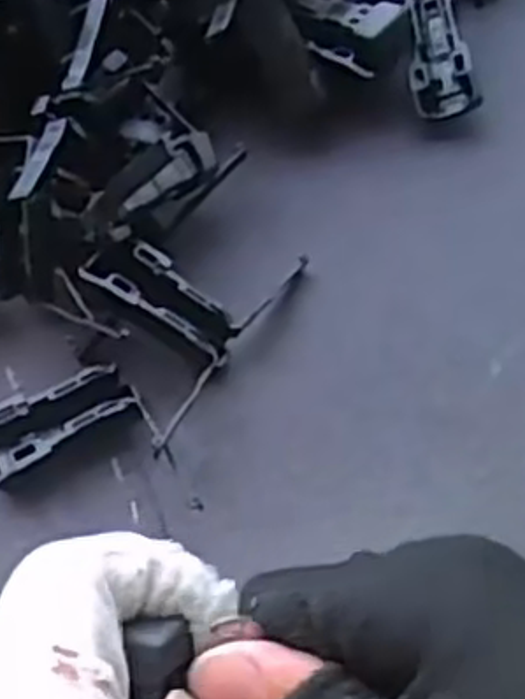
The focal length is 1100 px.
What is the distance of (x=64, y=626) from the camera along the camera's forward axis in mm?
207

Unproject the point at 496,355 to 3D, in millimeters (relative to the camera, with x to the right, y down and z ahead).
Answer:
(70, 2, 332)

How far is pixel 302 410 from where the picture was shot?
0.326 m

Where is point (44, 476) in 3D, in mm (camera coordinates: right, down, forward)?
(-62, 37, 314)

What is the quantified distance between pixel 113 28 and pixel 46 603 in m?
0.217

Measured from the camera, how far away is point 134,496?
311 mm

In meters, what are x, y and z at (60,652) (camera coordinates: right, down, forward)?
(-0.038, 0.057, 0.204)

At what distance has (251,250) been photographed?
0.348 meters

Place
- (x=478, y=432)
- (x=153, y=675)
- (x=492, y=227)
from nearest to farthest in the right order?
(x=153, y=675), (x=478, y=432), (x=492, y=227)

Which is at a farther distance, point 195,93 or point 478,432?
point 195,93

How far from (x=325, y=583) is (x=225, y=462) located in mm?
93

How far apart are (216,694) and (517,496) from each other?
121 millimetres

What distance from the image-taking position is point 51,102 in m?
0.333

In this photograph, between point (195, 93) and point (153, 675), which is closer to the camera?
point (153, 675)

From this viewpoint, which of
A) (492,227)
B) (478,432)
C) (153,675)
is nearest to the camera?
(153,675)

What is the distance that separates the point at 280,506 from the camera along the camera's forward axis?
307 mm

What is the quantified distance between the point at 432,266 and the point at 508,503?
82 mm

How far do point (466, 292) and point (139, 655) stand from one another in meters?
0.171

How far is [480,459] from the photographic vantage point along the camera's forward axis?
314 mm

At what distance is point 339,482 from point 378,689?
0.312 ft

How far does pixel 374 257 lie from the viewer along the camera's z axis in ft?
1.146

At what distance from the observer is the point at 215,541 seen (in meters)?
0.301
